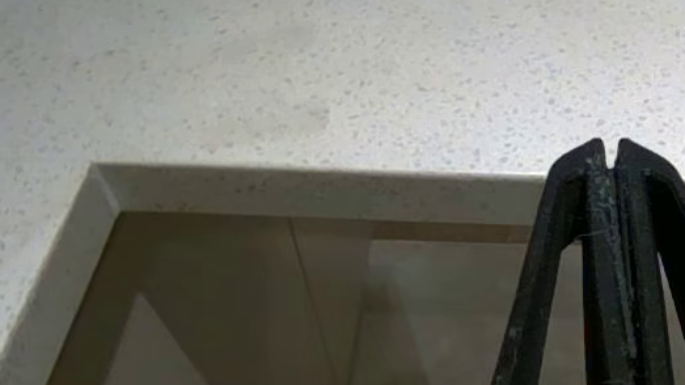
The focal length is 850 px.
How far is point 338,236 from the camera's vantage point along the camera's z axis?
1.127 meters

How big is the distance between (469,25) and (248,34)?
0.123 meters

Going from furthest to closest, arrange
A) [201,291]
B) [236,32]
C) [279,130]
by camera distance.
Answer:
1. [201,291]
2. [236,32]
3. [279,130]

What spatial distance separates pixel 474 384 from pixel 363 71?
3.099 feet

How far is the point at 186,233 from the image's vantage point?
1.973 feet

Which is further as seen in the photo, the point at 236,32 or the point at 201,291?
the point at 201,291

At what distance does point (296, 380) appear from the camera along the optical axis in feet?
3.067

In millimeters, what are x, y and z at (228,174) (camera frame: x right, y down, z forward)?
(-52, -8, 433)

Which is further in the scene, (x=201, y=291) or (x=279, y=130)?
(x=201, y=291)

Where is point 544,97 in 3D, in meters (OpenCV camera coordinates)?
(0.105, -0.050, 0.438)

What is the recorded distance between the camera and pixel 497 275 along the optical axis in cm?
144.1

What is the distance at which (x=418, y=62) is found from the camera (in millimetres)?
468

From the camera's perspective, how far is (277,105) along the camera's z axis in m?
0.456

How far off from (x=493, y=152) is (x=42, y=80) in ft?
0.787

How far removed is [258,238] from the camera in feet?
2.524

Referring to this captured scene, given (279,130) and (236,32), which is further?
(236,32)

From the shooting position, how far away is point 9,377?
37.9 cm

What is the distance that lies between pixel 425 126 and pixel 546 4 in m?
0.125

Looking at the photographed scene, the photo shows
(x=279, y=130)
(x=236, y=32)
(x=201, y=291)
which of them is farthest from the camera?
(x=201, y=291)

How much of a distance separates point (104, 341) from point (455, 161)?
0.220 meters

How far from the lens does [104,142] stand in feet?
1.483

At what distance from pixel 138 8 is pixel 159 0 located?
0.042ft

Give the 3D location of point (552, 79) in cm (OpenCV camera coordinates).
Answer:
(11.2, -6.1, 44.7)
